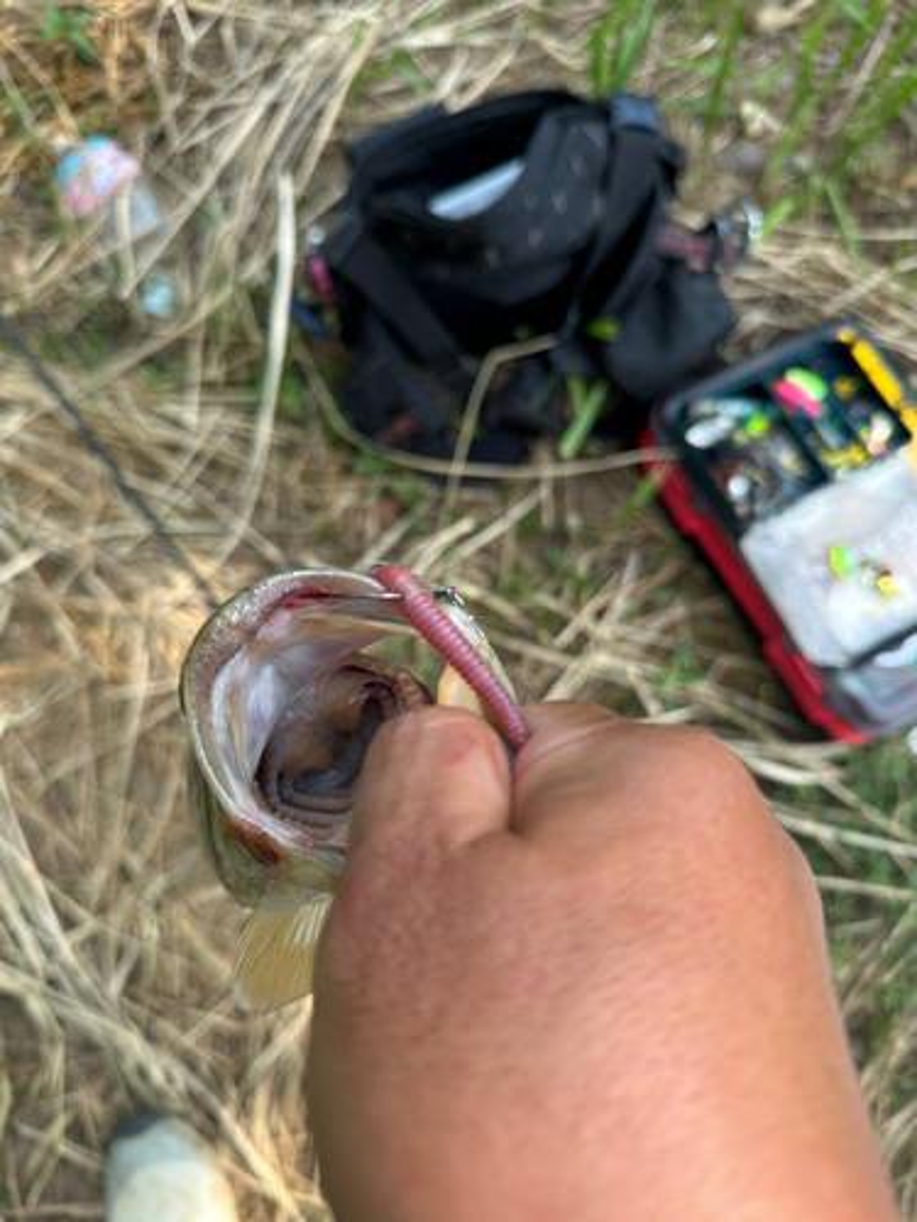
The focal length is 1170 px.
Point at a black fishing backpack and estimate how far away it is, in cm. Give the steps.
Location: (519, 267)
Endpoints: (343, 321), (715, 228)
Apparent size = sqrt((715 - 343)^2 + (321 - 228)^2) = 383 px
Physical size: about 25.1 cm
Depth = focal length * physical size / apparent size = 1170 * 25.1 / 383 = 76.7 cm
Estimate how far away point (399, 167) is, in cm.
75.1
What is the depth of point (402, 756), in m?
0.364
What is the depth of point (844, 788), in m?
0.835
